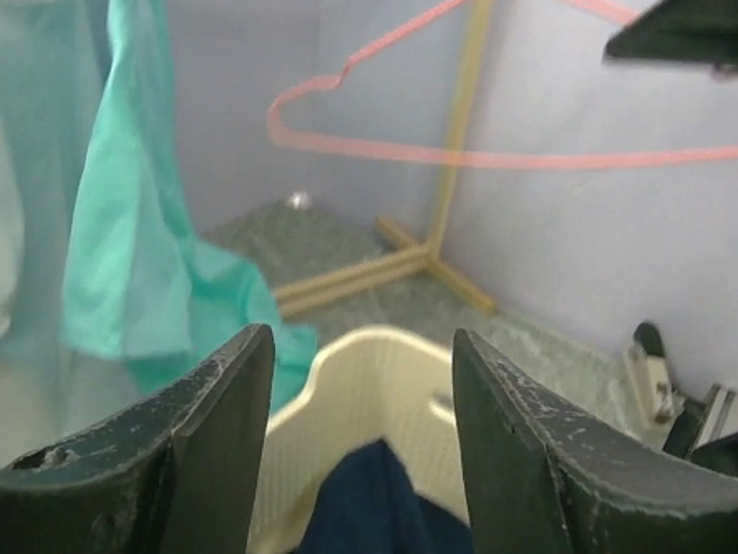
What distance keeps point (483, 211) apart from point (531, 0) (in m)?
0.301

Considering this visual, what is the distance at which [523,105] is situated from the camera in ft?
2.762

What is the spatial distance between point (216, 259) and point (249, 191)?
1.020 feet

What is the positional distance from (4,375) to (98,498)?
0.550m

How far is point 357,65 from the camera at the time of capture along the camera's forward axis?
3.220 feet

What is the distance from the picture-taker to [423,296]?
37.45 inches

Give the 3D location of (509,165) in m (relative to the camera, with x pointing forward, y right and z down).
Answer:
(0.879, 0.191, -0.152)

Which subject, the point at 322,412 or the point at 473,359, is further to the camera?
the point at 322,412

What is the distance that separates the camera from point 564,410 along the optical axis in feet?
0.318

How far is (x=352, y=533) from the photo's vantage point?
0.458m

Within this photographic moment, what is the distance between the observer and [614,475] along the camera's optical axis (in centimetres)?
7.1

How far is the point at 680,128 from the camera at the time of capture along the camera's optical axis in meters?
0.738

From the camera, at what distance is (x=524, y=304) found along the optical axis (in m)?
0.983

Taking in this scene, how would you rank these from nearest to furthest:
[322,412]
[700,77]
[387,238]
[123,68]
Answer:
[123,68] < [322,412] < [700,77] < [387,238]

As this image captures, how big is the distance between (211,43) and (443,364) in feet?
1.865

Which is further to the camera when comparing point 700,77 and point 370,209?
point 370,209

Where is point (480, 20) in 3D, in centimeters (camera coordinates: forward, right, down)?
(78.9, 13.6, -31.5)

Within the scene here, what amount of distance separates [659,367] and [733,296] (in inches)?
4.85

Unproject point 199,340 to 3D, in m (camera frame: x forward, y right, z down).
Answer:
(0.722, -0.188, 0.070)

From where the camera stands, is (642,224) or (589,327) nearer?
(642,224)

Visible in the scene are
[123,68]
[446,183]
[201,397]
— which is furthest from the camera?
[446,183]

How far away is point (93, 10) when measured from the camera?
28.02 inches

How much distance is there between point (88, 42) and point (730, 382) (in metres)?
0.856
